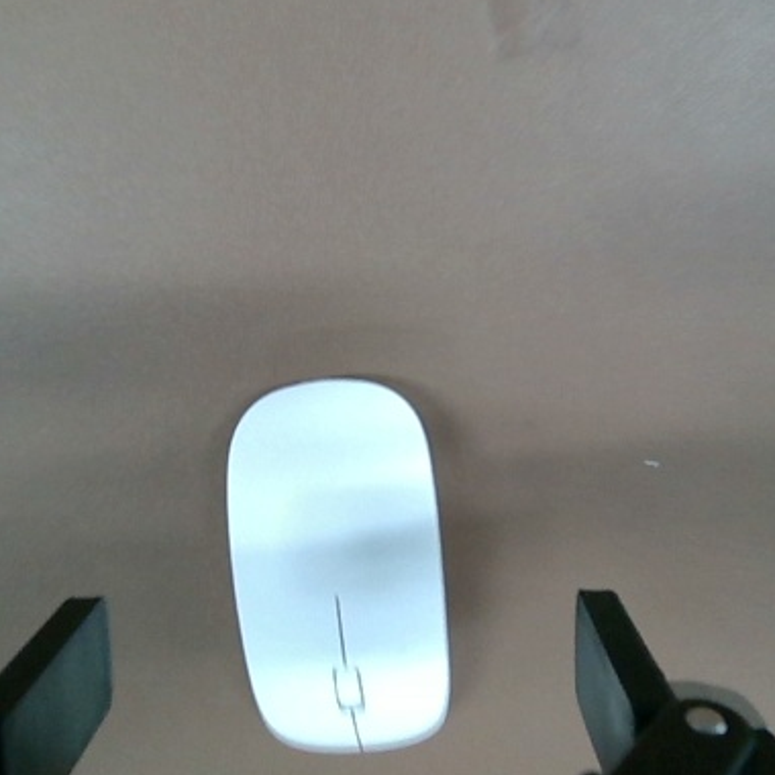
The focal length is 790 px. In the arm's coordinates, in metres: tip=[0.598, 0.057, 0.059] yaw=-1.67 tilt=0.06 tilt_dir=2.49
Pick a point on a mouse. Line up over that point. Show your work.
Mouse: pixel (339, 570)
Where the gripper would land: (367, 495)
Gap right in the image ≈ -0.009 m
Gap up in the image ≈ -0.022 m
Image right, in the arm's axes = (cos(yaw), sin(yaw)) = (cos(-1.67), sin(-1.67)) = (-0.099, -0.995)
Image up, in the arm's axes = (-sin(yaw), cos(yaw)) = (0.995, -0.099)
Move = gap right × image right + gap up × image up = -0.009 × (-0.099, -0.995) + (-0.022) × (0.995, -0.099) = (-0.021, 0.011) m
Goal = tip + move = (0.598, 0.057) + (-0.021, 0.011) = (0.577, 0.068) m
Length of the move = √((-0.021)² + 0.011²) = 0.024 m
Already lined up (within 0.02 m)? 0.024 ≥ 0.02, so no
